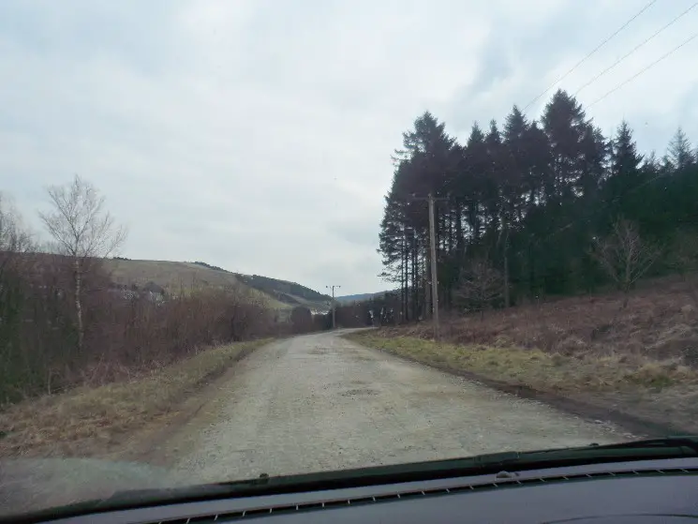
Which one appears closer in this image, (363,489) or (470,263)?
(363,489)

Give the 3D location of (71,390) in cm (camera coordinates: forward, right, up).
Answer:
(1389, -700, -324)

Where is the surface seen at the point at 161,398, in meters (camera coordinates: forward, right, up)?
(11.27, -3.83, -2.80)

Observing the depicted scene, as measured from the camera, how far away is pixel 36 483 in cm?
540

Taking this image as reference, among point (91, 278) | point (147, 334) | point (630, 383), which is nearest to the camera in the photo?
point (630, 383)

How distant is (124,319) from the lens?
69.4 feet

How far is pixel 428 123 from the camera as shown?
44594 millimetres

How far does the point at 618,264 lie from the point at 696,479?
30.5 m

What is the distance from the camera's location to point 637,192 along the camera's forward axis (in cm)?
4091

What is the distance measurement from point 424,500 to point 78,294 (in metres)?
23.2

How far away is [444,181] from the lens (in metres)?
42.5

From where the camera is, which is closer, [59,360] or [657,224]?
[59,360]

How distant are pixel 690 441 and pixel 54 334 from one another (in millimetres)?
17359

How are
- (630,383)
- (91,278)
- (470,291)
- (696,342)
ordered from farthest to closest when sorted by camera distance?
(470,291), (91,278), (696,342), (630,383)

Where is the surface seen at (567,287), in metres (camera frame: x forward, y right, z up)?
(42.31, 16.78, -1.94)

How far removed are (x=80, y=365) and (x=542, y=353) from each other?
14649 millimetres

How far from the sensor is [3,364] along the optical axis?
14367 mm

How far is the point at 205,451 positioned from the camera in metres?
7.02

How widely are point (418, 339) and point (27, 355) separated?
2113 centimetres

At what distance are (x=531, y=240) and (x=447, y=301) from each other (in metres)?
10.5

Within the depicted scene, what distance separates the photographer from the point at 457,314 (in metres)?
43.9

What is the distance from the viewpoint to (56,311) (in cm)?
1794

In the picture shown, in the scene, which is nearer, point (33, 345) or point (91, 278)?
point (33, 345)
